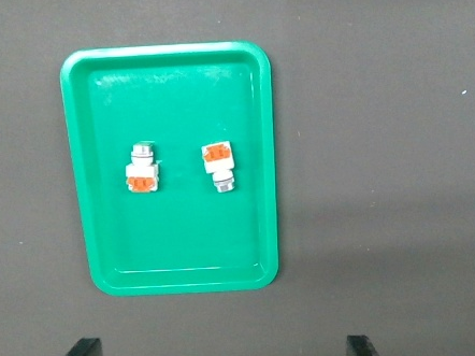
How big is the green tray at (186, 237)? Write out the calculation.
Real size ≈ 33.2 cm
Edges: (164, 45), (176, 293)
Apparent size = √((176 - 164)² + (293 - 45)²) = 248 px
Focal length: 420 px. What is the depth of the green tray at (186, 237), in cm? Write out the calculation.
Depth = focal length × real size / apparent size = 420 × 33.2 / 248 = 56.2 cm
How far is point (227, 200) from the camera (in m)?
0.586
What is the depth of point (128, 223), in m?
0.593
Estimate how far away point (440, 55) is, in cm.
54.2
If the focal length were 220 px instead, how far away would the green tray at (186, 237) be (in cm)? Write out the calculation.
Depth = focal length × real size / apparent size = 220 × 33.2 / 248 = 29.5 cm
